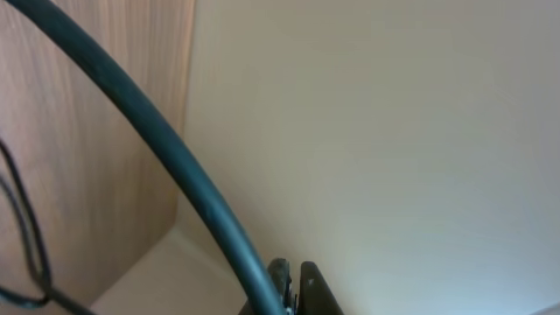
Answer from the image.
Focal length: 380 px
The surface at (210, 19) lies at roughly 61 centimetres from the camera.
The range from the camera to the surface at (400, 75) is 50 centimetres.
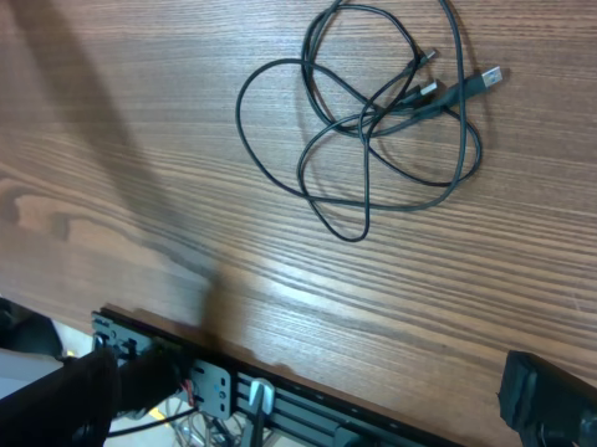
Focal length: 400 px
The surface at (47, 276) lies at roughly 63 centimetres from the camera.
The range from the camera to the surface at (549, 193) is 29 centimetres.
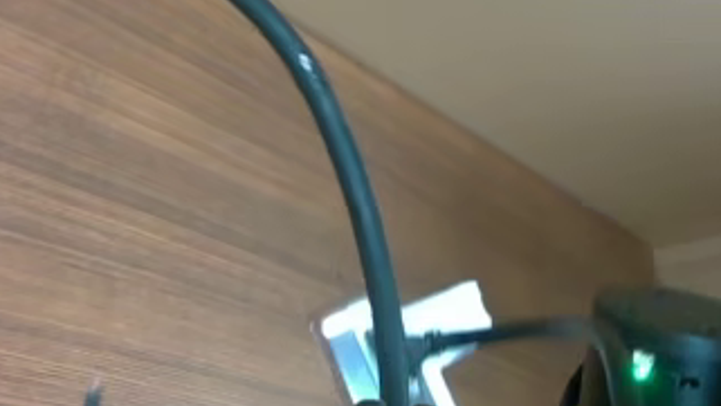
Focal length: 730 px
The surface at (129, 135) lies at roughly 53 centimetres from the camera.
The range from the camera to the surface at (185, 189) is 55 centimetres.
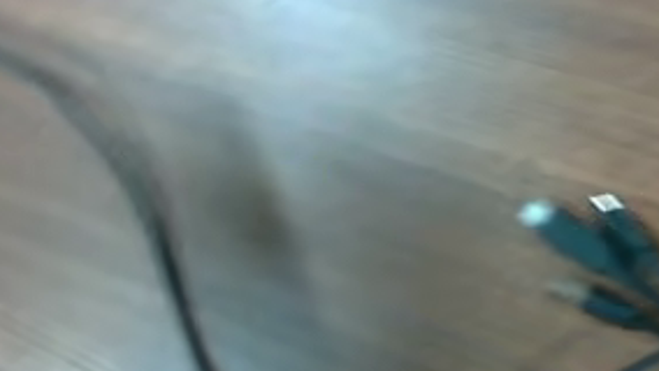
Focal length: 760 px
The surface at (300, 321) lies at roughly 28 centimetres from the camera.
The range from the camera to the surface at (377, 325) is 26 centimetres.
